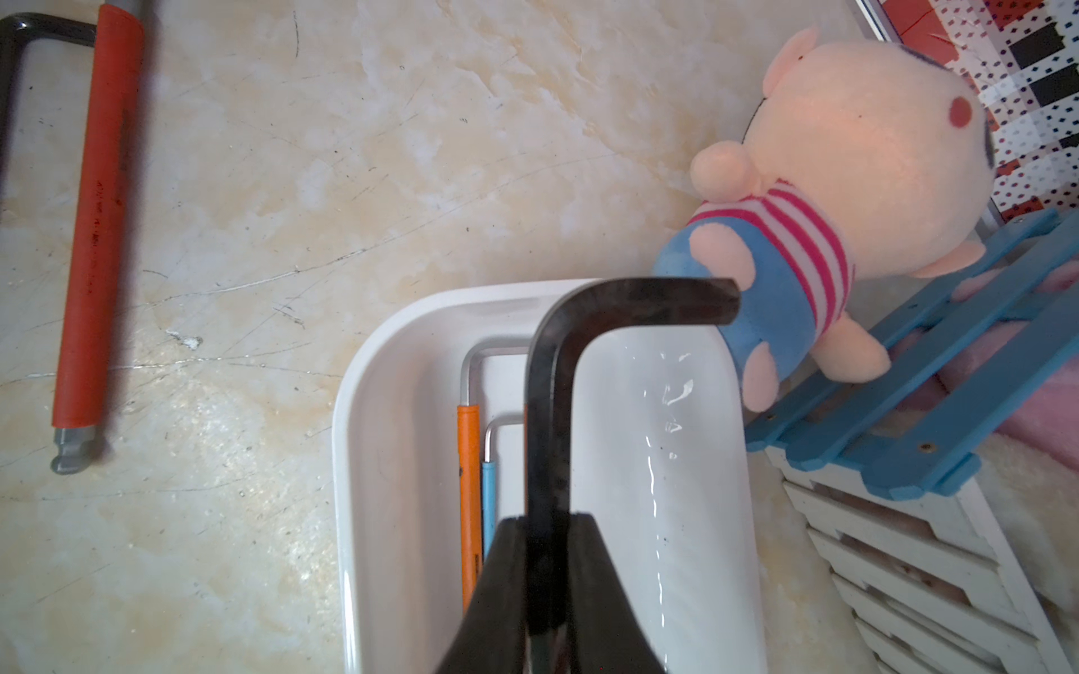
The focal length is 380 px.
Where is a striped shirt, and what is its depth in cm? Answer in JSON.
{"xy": [796, 228], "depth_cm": 16.7}
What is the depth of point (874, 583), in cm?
21.1
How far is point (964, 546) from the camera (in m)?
0.157
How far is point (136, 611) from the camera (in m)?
0.175
